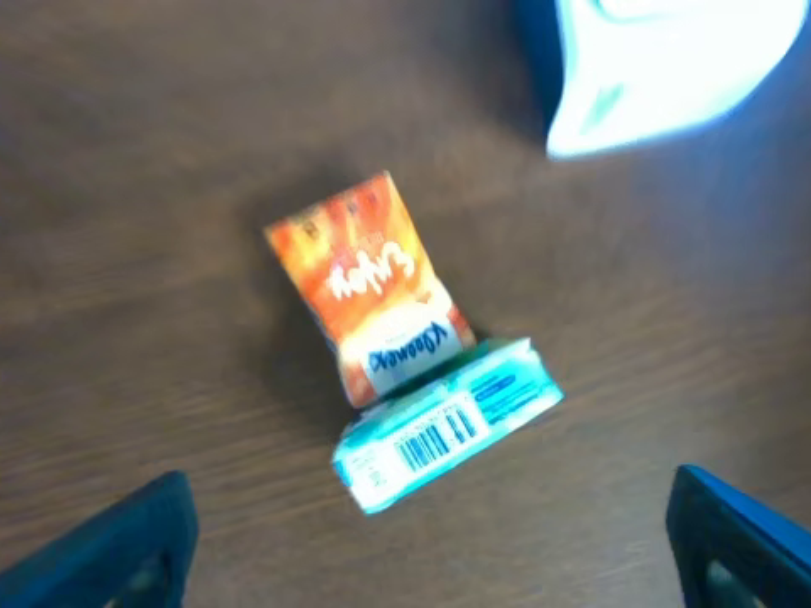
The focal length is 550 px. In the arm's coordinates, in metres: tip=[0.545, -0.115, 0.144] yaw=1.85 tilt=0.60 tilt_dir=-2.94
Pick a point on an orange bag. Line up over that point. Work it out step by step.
Orange bag: at (345, 244)
Spot straight below the gripper: (418, 446)
Error right in the picture ≈ -0.027 m
Error up in the picture ≈ 0.071 m
Picture right, in the arm's axes = (cos(yaw), sin(yaw)) = (cos(1.85), sin(1.85)) = (-0.276, 0.961)
Picture up, in the arm's axes = (-sin(yaw), cos(yaw)) = (-0.961, -0.276)
Move = error right × picture right + error up × picture up = -0.027 × (-0.276, 0.961) + 0.071 × (-0.961, -0.276) = (-0.061, -0.046) m
Goal = tip + move = (0.545, -0.115) + (-0.061, -0.046) = (0.484, -0.161) m
Length of the move = √((-0.061)² + (-0.046)²) = 0.076 m
Lined up before moving (within 0.02 m)? 0.076 ≥ 0.02, so no
